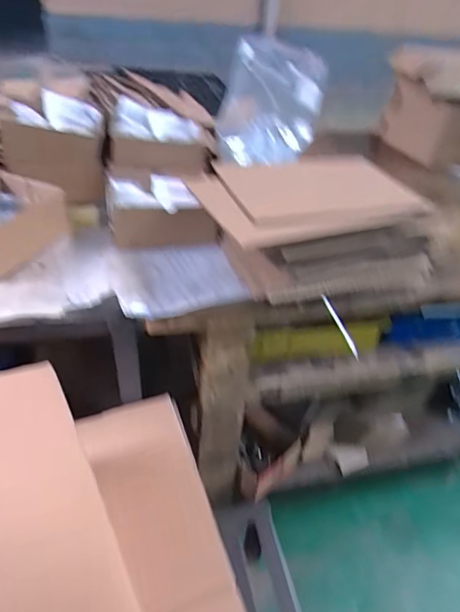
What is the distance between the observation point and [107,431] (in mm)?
757

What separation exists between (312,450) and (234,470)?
215mm

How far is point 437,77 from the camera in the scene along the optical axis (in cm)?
119.5

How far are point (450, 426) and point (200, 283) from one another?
0.94 meters

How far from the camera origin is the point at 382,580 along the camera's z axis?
3.603 feet

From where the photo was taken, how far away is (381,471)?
3.984 feet

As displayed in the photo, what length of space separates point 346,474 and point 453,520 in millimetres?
361

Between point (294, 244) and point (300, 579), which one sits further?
point (300, 579)

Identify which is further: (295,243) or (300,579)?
(300,579)

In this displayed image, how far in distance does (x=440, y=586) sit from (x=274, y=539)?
1.570 ft

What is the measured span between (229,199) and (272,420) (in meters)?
0.60

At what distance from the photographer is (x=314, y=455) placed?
3.631 feet

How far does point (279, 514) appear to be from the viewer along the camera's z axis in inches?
46.05

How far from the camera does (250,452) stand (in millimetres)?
1125

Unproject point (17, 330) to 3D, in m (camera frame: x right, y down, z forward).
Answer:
(-0.310, 0.035, 0.650)

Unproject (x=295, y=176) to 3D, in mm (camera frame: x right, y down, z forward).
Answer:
(117, -230, 793)

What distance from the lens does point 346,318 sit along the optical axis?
818mm

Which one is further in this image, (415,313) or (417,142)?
(417,142)

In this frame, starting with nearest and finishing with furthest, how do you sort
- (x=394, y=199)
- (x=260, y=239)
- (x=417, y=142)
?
(x=260, y=239) → (x=394, y=199) → (x=417, y=142)

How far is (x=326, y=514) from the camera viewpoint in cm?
118.9

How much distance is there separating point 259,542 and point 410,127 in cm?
122.1

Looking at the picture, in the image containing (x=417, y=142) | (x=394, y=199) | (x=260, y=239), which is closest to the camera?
(x=260, y=239)

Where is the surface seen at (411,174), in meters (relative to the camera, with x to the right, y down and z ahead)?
(0.568, -0.411, 1.396)
